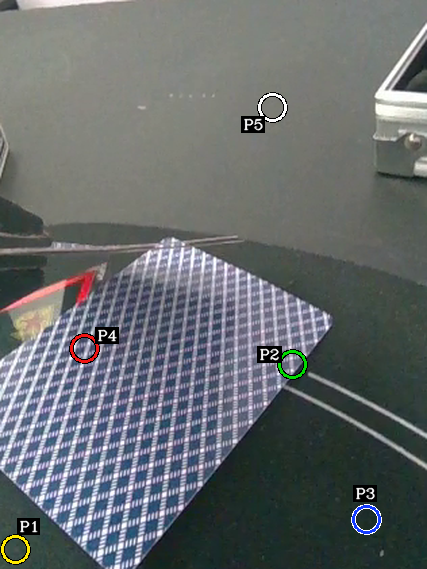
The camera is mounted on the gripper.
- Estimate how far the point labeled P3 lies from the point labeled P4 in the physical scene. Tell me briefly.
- It's about 7.9cm.
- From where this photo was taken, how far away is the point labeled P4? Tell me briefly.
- Roughly 14.2cm.
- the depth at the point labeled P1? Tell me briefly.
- Around 11.4cm.
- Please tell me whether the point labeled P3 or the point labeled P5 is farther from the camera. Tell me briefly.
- Farther: the point labeled P5
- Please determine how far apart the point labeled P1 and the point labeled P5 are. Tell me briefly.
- They're about 22.7cm apart.
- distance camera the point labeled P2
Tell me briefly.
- I'd say 13.8cm.
